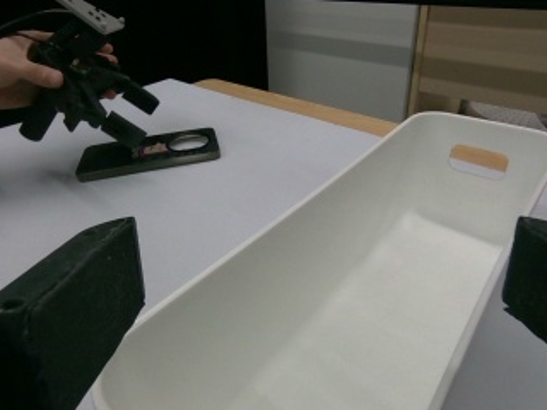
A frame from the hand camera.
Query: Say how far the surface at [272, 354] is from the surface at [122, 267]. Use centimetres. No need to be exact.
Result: 16 cm.
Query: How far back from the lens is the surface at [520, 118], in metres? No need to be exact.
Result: 1.65 m.
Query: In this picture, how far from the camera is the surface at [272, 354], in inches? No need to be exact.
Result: 8 in.
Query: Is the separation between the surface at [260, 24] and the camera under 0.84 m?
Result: No.
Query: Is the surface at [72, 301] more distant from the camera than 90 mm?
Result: No.
